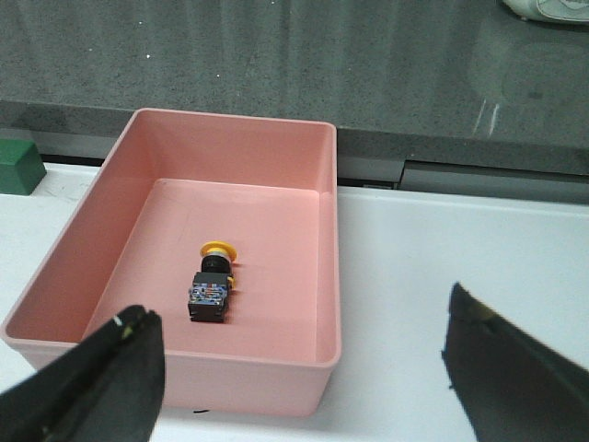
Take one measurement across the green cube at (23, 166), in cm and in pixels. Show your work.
Actual span ≈ 6.7 cm
Edge pixels: (23, 140), (23, 194)
Span in the image = 194 − 140 = 54 px
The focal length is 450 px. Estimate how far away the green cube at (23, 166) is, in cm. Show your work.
Depth = focal length × actual span ÷ span in the image = 450 × 6.7 ÷ 54 = 55.8 cm
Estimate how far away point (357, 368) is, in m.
0.420
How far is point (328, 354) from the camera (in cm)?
34.9
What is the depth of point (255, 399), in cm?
35.5
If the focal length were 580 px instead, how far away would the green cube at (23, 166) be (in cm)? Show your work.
Depth = focal length × actual span ÷ span in the image = 580 × 6.7 ÷ 54 = 72.0 cm
